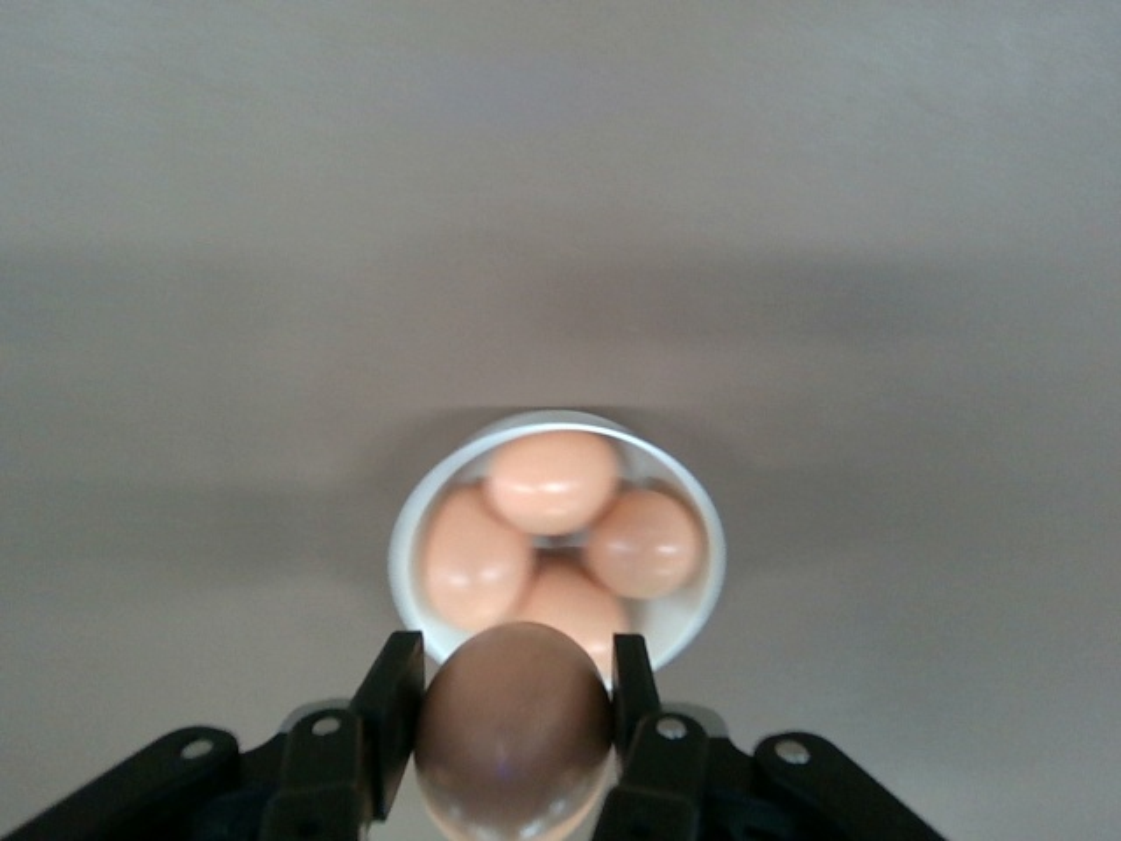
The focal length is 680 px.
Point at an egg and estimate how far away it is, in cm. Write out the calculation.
Location: (550, 480)
Endpoints: (486, 483), (617, 483)
Size in the image = 617 - 486 = 131 px
True size ≈ 4.6 cm
Depth = focal length * true size / size in the image = 680 * 4.6 / 131 = 23.9 cm
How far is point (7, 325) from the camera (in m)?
0.247
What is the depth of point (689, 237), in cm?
25.0
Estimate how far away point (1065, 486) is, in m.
0.299
